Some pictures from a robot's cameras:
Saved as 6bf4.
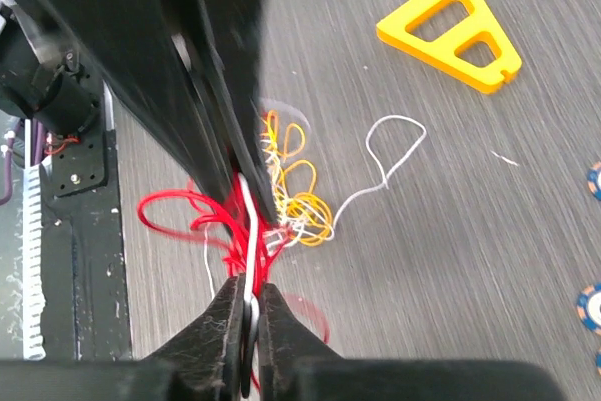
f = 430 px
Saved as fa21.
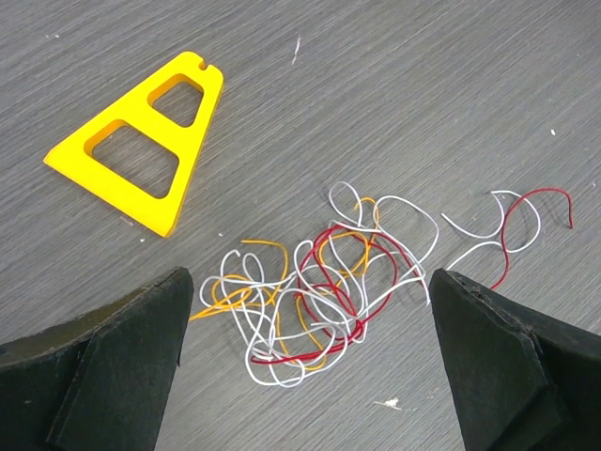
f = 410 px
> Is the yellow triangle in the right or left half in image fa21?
Left
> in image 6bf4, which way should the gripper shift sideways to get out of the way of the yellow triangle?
Left
